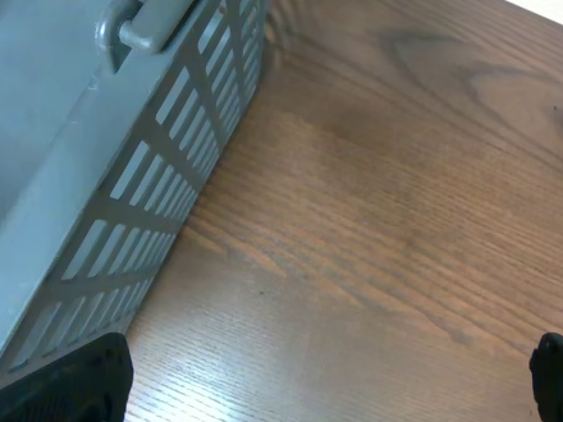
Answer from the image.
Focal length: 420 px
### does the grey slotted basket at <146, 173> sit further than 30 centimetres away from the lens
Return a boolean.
False

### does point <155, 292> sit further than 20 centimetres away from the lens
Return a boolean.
True

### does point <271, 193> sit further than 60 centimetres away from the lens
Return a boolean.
False

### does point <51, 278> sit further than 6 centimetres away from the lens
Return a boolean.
True

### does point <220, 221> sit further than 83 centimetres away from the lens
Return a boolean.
False

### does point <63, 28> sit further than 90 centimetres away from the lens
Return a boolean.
False

